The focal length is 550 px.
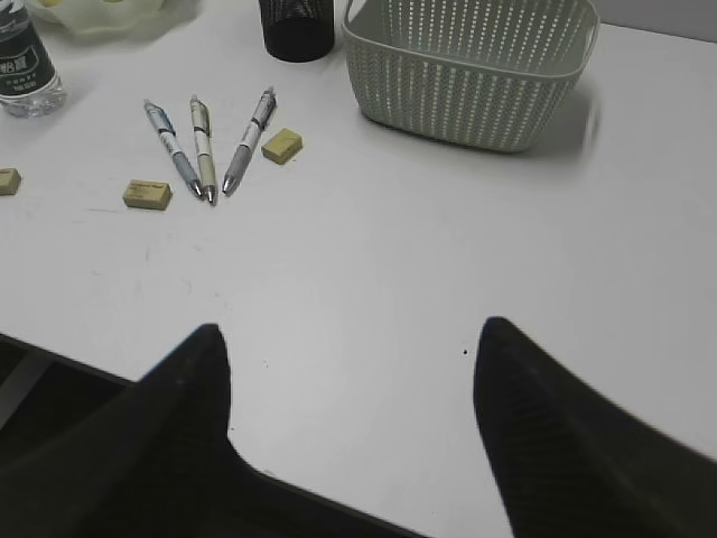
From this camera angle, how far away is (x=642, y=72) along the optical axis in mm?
571

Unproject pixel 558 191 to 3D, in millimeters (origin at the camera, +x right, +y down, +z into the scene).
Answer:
(166, -48, 465)

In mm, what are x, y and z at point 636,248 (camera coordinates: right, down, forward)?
(212, 0, 426)

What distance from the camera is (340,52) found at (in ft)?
1.945

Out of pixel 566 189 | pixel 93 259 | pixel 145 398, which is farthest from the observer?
pixel 566 189

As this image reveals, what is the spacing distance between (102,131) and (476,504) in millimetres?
445

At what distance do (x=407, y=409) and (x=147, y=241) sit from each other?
0.788 ft

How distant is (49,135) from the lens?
0.511 m

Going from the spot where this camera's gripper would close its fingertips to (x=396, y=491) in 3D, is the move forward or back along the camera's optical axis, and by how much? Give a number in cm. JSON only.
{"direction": "forward", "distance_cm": 19.7}

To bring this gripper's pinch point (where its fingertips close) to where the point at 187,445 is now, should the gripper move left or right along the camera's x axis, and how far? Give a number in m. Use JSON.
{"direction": "left", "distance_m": 0.028}

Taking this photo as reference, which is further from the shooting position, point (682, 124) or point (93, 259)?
point (682, 124)

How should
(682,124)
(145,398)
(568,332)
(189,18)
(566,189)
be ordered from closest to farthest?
1. (145,398)
2. (568,332)
3. (566,189)
4. (682,124)
5. (189,18)

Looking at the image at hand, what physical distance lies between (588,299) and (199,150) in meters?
0.340

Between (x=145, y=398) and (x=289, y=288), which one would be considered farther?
(x=289, y=288)

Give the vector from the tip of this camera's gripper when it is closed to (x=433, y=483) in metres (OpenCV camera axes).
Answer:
(0.043, 0.111, 0.199)

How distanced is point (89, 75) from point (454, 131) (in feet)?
1.236

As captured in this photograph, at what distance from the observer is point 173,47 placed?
1.967ft

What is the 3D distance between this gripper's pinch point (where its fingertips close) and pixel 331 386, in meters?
0.245

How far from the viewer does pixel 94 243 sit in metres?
0.433

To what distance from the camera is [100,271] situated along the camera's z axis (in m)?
0.416

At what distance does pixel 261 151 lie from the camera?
497 mm

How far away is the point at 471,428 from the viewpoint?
1.115 ft

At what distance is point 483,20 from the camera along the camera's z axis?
54.5 cm

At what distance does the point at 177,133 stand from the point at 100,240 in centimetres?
13.2

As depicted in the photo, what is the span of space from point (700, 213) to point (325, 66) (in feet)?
1.230

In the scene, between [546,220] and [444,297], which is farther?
[546,220]

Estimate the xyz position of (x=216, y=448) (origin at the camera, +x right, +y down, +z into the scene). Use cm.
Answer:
(-2.9, 4.0, 11.0)
